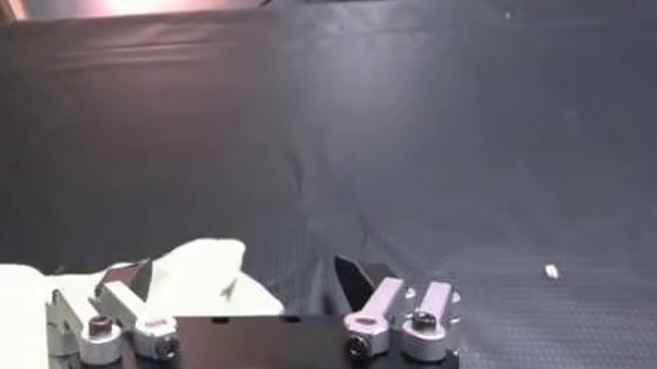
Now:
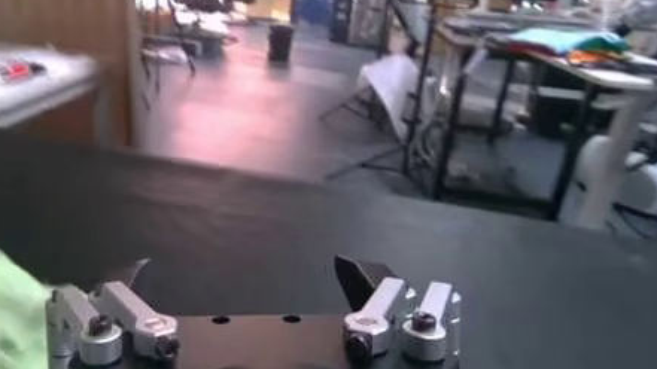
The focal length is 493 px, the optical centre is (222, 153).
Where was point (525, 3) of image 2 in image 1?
out of view
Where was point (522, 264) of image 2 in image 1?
[378, 48]
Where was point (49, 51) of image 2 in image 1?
out of view
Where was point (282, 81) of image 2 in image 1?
out of view
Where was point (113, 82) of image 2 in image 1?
out of view
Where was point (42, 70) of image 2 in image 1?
out of view
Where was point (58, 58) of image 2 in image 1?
out of view
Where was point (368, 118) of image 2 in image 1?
out of view
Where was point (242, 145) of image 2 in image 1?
out of view
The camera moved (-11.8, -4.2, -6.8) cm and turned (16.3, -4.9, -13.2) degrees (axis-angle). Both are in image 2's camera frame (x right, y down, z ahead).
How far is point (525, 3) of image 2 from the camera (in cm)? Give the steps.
Match in image 1: out of view, so can't triangulate
Depth by eye ~ 350.5 cm
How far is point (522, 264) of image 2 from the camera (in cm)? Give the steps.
Match in image 1: (378, 48)
Lens distortion: small
With the camera's turn undone = (378, 48) rotated by (-16.3, 4.9, 13.2) degrees = (428, 232)
Disparity in x = 428 - 522 = -94 px
Pixels from centre = 428 - 222 = 206 px
Depth = (focal length * move right - pixels from centre * move ahead) / disparity = (493 * (-11.8) - 206 * (-6.8)) / (-94) = (-5817.4 - (-1400.8)) / (-94) = -4416.6 / (-94) = 47.0 cm
